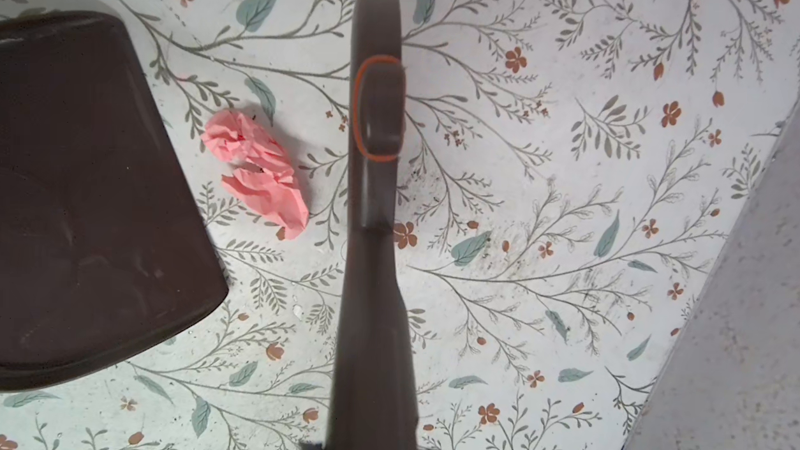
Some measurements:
(1) Measuring x from the photo's centre, increasing to the right, is the dustpan's horizontal error positive or negative?
Solution: negative
(2) Compared with panning left, does panning the camera right carry more or less chance of the dustpan blocking the middle of the view?
Solution: less
